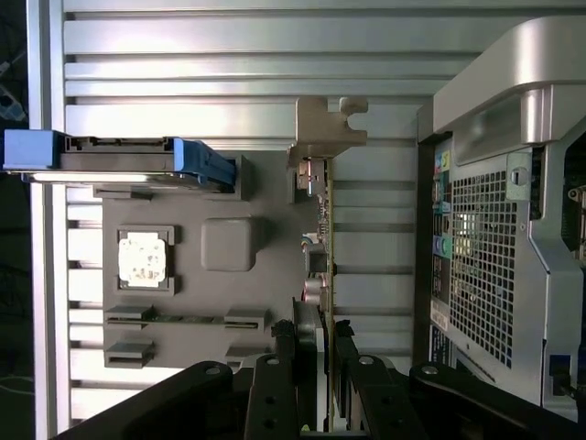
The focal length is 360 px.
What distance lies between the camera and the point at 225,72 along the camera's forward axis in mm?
340

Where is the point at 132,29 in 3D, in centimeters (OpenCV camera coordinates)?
(-15.4, -18.7, 34.3)

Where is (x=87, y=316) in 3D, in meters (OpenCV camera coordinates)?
(-0.203, 0.092, 0.355)

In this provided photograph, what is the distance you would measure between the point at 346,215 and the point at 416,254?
71 mm

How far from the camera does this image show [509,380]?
198 millimetres

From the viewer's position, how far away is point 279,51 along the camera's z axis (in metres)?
0.337

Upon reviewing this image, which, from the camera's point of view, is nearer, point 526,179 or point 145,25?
point 526,179

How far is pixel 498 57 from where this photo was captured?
18.4cm

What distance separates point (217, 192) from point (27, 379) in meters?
1.437

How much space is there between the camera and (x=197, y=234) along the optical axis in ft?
1.108

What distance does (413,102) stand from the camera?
1.091 ft

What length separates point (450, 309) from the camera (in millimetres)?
282

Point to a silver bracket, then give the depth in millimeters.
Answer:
(320, 128), 133 millimeters

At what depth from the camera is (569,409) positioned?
0.559 feet

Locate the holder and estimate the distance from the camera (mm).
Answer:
[266, 203], 337 mm

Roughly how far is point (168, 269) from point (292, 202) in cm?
13.1

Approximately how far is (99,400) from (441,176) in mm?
390

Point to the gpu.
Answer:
(322, 230)
